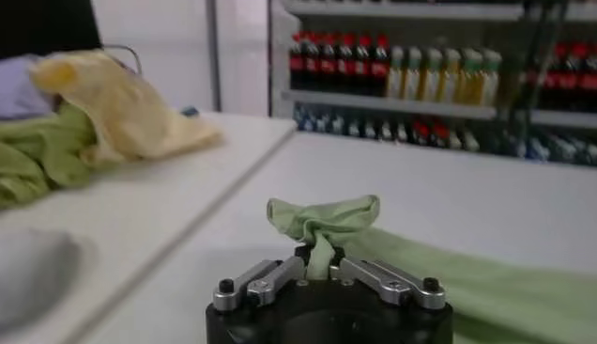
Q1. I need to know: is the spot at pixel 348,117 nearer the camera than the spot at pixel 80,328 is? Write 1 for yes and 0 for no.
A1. 0

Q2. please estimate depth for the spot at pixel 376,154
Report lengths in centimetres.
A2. 52.5 centimeters

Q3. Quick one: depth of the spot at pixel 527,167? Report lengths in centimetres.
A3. 49.4 centimeters

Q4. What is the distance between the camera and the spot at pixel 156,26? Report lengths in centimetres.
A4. 209.1 centimeters

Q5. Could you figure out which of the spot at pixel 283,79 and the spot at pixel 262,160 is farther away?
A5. The spot at pixel 283,79

